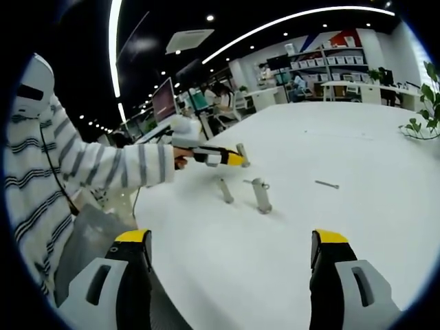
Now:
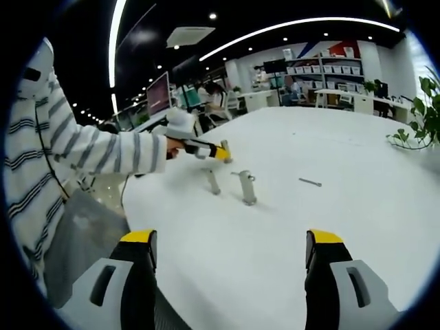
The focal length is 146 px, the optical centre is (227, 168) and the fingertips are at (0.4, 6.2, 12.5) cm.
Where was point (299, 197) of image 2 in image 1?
[315, 202]
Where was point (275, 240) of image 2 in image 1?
[292, 252]
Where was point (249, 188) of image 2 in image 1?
[264, 196]
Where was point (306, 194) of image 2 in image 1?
[323, 198]
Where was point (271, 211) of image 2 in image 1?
[288, 219]
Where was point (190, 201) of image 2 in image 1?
[202, 212]
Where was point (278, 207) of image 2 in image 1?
[295, 215]
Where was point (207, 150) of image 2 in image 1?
[217, 156]
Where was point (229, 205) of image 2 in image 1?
[244, 214]
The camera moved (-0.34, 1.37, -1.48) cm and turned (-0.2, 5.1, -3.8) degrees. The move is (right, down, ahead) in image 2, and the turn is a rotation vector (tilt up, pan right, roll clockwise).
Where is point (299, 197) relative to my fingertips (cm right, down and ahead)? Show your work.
In image 1: (315, 202)
Lens distortion: too large to triangulate
Estimated depth ≈ 24.1 cm
Right of the camera ≈ 13.3 cm
Down from the camera ≈ 5.5 cm
Offset = (right, down, depth) − fingertips = (13.3, 5.5, 24.1) − (0.4, 6.2, 12.5) = (12.9, -0.7, 11.6) cm
Would closing now pinch that exact spot? no
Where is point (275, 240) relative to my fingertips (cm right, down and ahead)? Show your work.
In image 1: (292, 252)
Lens distortion: too large to triangulate
Estimated depth ≈ 18.5 cm
Right of the camera ≈ 7.0 cm
Down from the camera ≈ 10.6 cm
Offset = (right, down, depth) − fingertips = (7.0, 10.6, 18.5) − (0.4, 6.2, 12.5) = (6.6, 4.4, 6.0) cm
Would closing now pinch that exact spot? no
